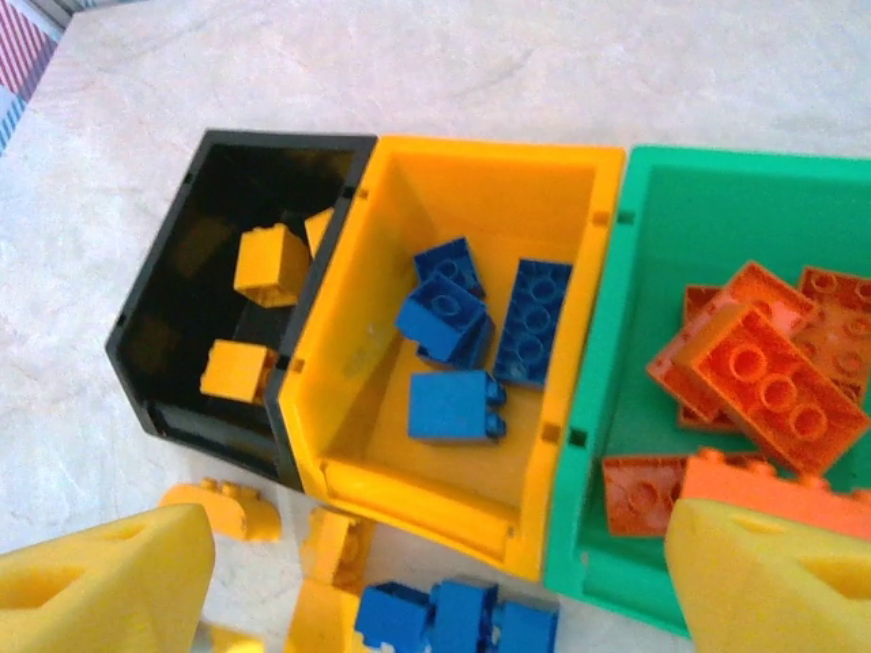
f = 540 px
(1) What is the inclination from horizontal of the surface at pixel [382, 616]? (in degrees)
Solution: 1
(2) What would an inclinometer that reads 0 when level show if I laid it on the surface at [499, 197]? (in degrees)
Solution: 80
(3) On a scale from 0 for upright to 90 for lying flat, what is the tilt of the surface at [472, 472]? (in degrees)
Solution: 89
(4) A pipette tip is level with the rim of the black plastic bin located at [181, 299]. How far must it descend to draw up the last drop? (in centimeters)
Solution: 7.6
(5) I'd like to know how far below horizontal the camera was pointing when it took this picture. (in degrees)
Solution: 62
